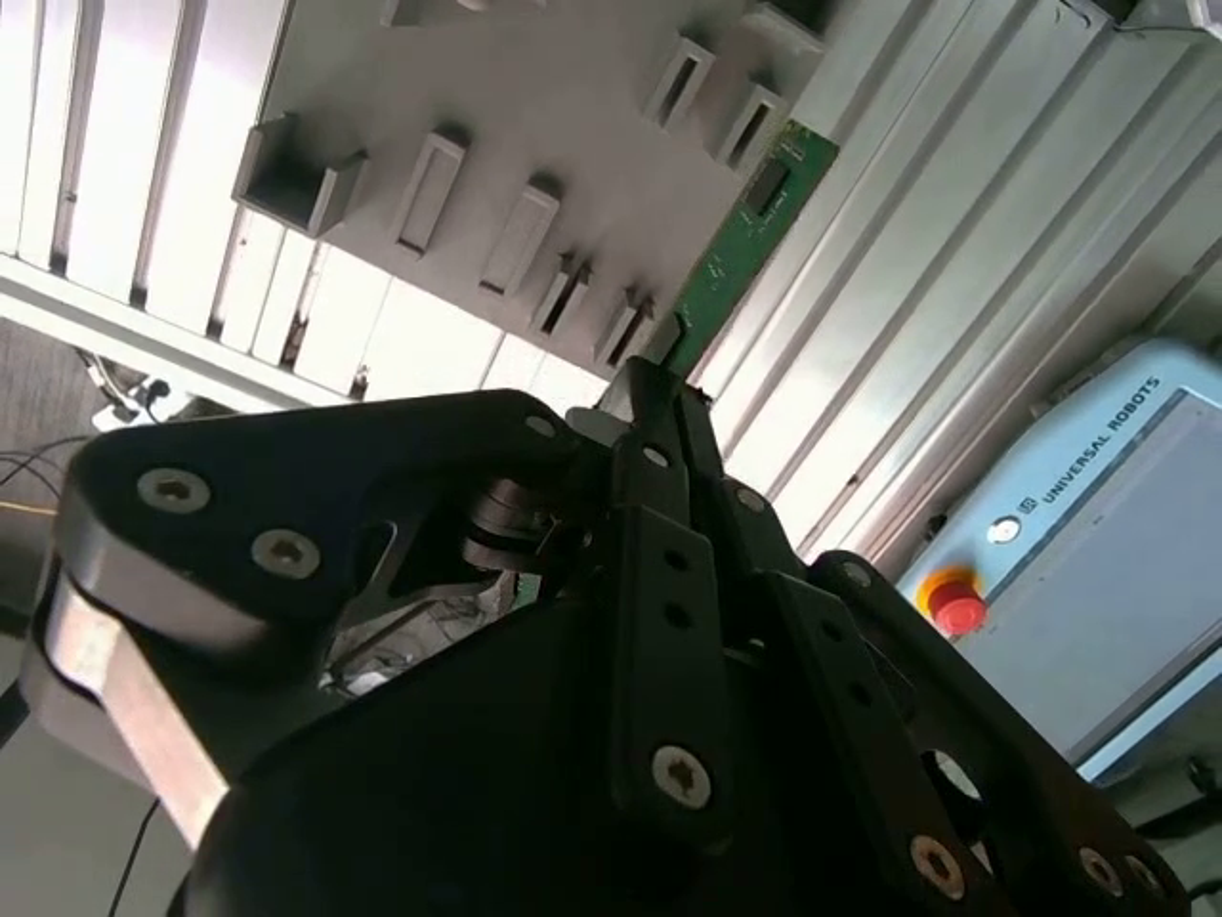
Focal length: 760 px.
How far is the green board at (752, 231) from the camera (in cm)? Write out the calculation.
True size ≈ 5.6 cm
Endpoints: (666, 366), (815, 134)
Size in the image = √((815 − 666)² + (366 − 134)²) = 276 px
Depth = focal length × true size / size in the image = 760 × 5.6 / 276 = 15.4 cm
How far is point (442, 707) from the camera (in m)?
0.070
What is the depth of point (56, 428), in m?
1.346
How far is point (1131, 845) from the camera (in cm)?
8.8
